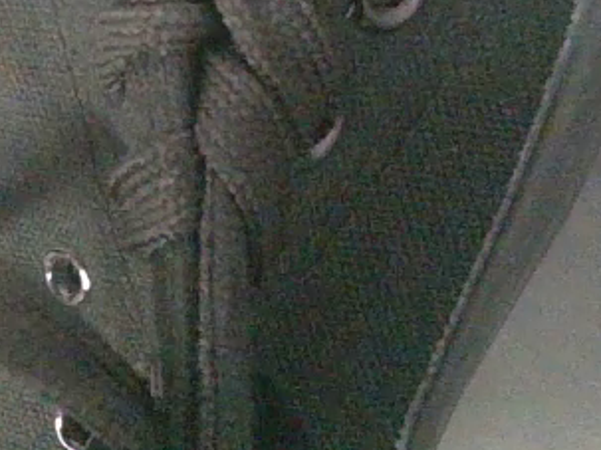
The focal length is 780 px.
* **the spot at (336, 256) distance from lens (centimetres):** 10
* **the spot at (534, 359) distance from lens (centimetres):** 21
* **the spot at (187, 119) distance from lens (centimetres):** 9
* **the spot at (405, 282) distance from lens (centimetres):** 11
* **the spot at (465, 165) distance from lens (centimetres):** 10
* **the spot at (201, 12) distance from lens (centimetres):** 9
